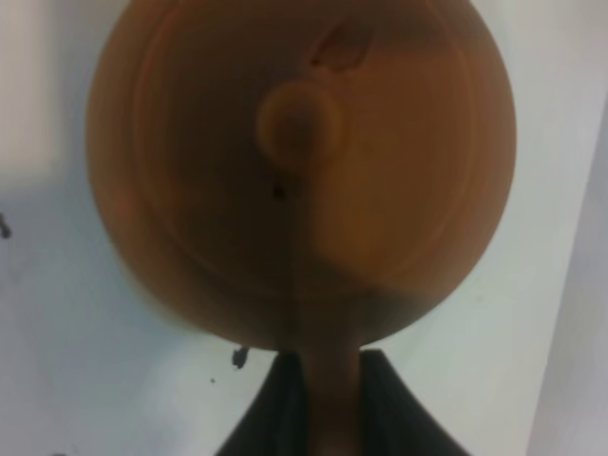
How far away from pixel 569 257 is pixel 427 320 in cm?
14.9

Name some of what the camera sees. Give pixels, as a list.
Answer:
- brown teapot (299, 171)

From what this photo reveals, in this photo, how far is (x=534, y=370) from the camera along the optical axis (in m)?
0.434

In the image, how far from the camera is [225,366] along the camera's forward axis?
0.741 feet

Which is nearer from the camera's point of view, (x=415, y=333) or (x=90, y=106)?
(x=90, y=106)

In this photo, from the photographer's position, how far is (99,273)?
0.584 ft

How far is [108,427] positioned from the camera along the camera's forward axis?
7.90 inches

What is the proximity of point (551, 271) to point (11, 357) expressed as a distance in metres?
0.332

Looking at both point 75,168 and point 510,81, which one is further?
point 510,81

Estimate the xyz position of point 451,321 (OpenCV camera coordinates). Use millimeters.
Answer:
(82, 52, 328)

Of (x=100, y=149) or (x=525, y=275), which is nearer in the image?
(x=100, y=149)

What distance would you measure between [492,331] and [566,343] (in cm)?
11.5

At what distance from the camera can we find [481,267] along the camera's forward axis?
32.6 centimetres

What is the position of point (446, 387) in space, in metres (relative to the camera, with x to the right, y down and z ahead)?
(0.084, 0.095, 0.351)

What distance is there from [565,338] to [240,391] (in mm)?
303

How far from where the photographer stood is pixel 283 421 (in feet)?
0.291

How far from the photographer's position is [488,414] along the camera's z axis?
409 mm

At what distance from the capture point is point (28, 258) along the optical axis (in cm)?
16.3
